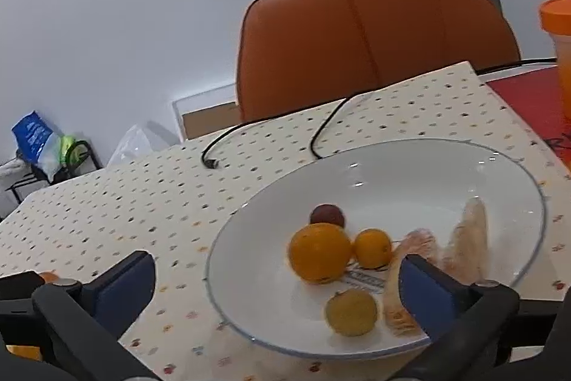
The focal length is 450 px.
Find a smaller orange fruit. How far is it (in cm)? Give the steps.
Location: (373, 247)
Endpoints: (369, 228), (375, 269)
Size in the image = sqrt((375 - 369)**2 + (269 - 228)**2) = 41 px
Actual size ~ 2.4 cm
Depth = focal length * actual size / size in the image = 450 * 2.4 / 41 = 26.3 cm
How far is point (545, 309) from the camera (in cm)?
7.8
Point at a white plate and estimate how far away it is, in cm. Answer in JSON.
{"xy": [493, 175], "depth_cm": 27.0}
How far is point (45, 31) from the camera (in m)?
1.773
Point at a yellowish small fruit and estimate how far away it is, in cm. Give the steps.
Location: (351, 312)
Endpoints: (323, 312), (378, 312)
Size in the image = 378 - 323 = 55 px
Actual size ~ 2.8 cm
Depth = focal length * actual size / size in the image = 450 * 2.8 / 55 = 22.9 cm
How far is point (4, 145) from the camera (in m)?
2.026
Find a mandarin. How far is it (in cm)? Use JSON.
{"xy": [320, 253], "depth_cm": 25.6}
